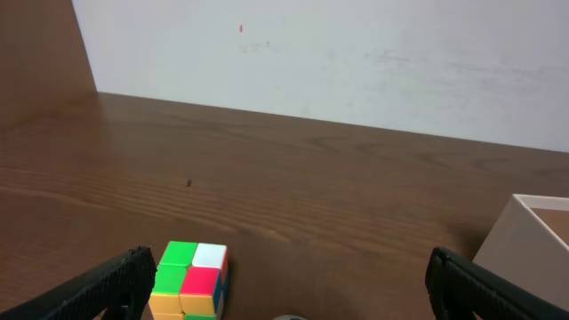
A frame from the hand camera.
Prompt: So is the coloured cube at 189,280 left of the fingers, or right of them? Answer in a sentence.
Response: In the photo, the coloured cube at 189,280 is found to the left of the gripper.

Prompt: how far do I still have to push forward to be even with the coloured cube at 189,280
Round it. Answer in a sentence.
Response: The forward offset of the coloured cube at 189,280 from the gripper's fingertips along the approach axis is 8 cm.

